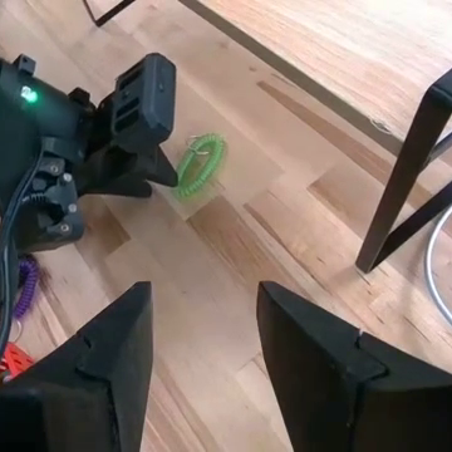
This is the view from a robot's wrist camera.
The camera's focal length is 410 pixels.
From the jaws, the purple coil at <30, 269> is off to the left as seen in the photo.
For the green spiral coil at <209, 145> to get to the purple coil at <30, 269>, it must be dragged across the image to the left.
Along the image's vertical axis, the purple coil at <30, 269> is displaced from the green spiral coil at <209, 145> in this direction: down.
